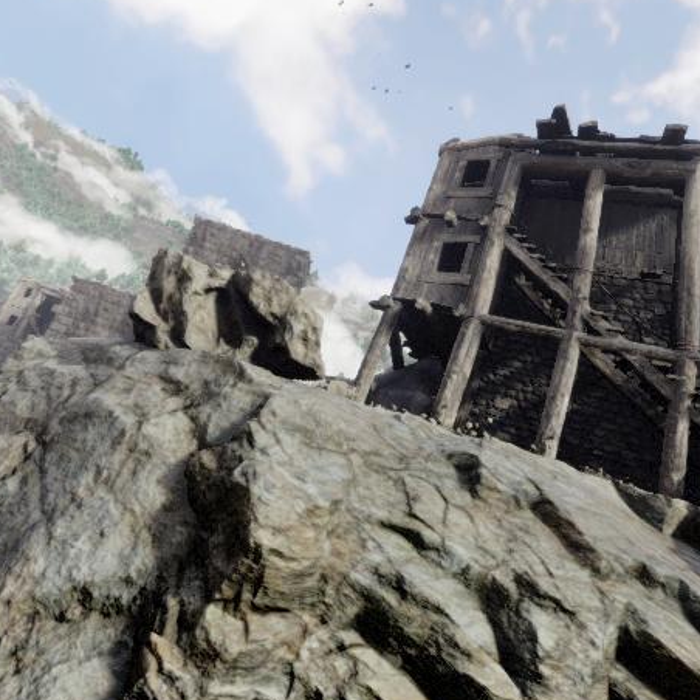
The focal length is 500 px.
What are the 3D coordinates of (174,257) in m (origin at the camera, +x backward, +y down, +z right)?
(-10.29, -1.94, -3.58)

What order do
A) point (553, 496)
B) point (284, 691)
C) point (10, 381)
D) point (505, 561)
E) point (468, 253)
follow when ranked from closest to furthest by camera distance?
point (284, 691) → point (505, 561) → point (553, 496) → point (10, 381) → point (468, 253)

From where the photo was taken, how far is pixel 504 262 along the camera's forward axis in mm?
13738

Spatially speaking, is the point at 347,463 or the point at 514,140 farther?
the point at 514,140

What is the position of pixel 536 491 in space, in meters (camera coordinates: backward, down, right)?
(-6.99, 1.94, 2.62)

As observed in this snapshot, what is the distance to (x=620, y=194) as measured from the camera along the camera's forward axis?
14.0 metres

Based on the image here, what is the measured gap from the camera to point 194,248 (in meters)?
24.8

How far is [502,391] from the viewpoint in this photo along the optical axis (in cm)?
1351

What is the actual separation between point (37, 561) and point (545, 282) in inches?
429

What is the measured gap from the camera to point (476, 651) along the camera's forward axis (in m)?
5.28

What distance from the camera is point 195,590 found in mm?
5519

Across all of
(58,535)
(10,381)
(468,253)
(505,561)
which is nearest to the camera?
(505,561)

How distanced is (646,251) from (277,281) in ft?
34.8

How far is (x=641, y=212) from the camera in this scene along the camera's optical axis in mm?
13686

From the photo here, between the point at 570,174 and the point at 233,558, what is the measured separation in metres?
12.4

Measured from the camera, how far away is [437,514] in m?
6.39

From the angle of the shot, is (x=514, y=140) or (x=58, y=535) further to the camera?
(x=514, y=140)

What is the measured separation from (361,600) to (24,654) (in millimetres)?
3505

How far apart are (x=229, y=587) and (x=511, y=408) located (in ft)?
32.0

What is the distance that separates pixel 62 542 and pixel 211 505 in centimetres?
185

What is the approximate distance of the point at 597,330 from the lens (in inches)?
434

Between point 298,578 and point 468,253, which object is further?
point 468,253

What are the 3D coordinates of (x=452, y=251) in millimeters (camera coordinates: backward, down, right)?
(-15405, -3189, 3321)
